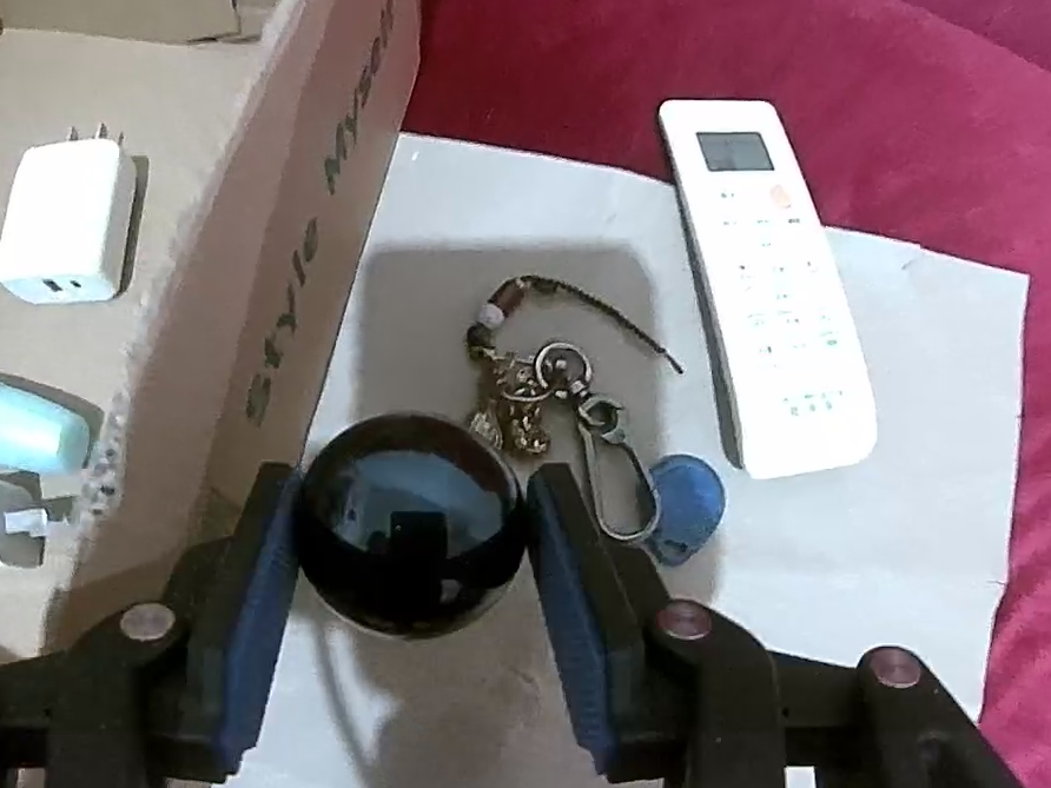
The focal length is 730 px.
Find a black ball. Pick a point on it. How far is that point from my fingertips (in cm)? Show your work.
Where the fingertips would meet: at (425, 494), depth ~ 12.9 cm
Black ball: at (414, 523), depth ~ 10.5 cm
Ahead = object depth - fingertip depth = 10.5 - 12.9 = -2.4 cm
Right of the fingertips ~ -0.2 cm
Down from the fingertips ~ -0.2 cm
Distance = sqrt(ahead**2 + right**2 + down**2) = sqrt((-2.4)**2 + (-0.2)**2 + (-0.2)**2) = 2.4 cm
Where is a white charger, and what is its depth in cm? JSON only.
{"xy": [73, 194], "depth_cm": 22.3}
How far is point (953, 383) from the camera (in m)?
0.206
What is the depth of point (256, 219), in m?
0.137
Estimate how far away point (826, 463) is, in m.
0.187
